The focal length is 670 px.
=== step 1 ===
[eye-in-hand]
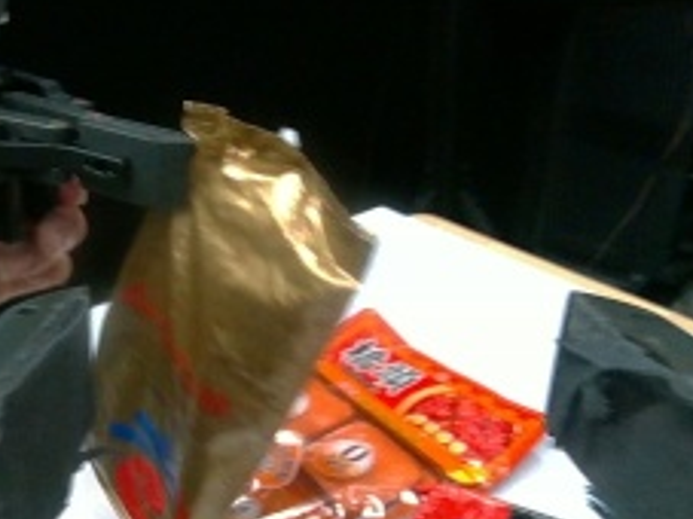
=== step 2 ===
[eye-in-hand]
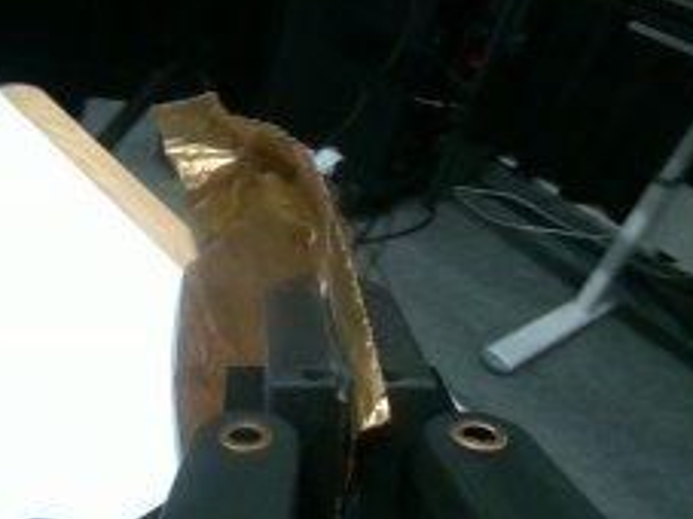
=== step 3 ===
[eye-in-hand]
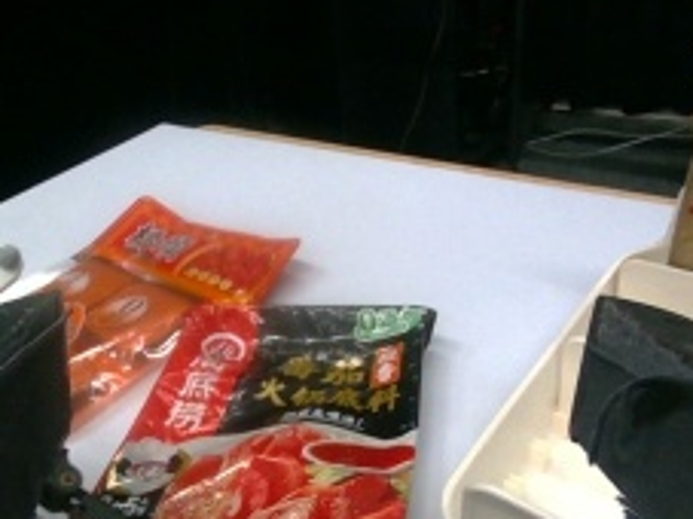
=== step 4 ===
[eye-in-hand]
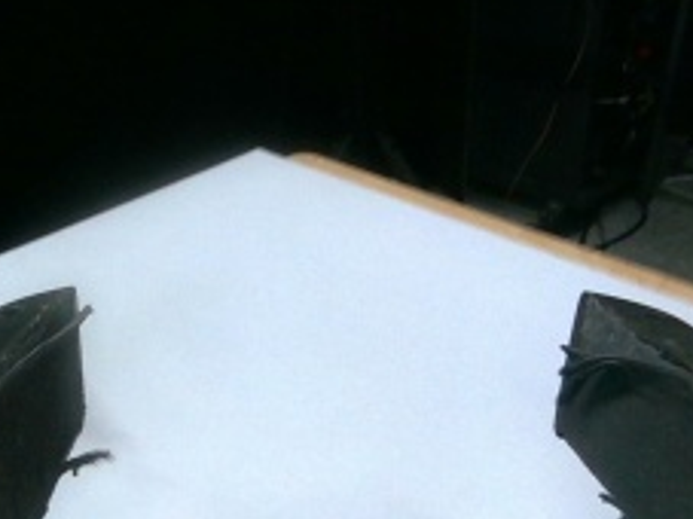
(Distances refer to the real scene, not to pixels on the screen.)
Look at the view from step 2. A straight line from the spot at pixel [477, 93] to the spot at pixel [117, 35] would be 844 millimeters long.
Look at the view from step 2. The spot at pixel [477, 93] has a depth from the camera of 1545 millimeters.
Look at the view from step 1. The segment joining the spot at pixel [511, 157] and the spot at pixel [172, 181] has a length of 1497 millimeters.
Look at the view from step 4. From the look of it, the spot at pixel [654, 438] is 83 millimeters from the camera.
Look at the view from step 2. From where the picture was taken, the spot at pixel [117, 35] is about 1549 millimeters away.
